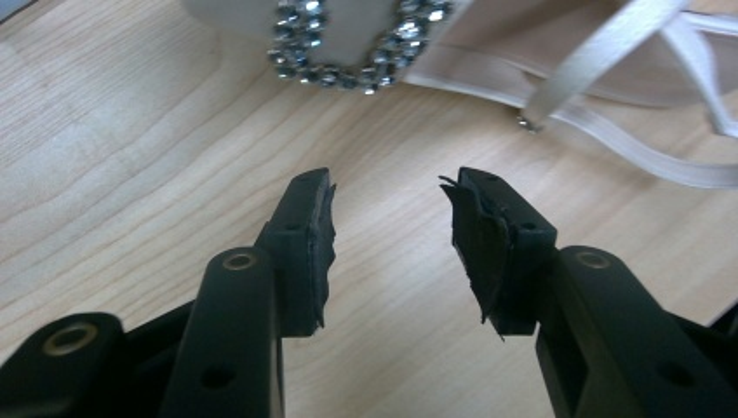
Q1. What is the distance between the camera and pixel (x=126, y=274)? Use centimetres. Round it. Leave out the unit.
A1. 16

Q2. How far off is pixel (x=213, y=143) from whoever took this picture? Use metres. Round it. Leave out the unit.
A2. 0.16

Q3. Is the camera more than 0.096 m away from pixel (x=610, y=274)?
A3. No.

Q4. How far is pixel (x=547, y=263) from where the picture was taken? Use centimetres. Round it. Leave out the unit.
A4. 8

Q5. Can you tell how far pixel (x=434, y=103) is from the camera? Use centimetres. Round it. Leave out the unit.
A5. 17

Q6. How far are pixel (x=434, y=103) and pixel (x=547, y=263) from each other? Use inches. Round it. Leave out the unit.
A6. 4

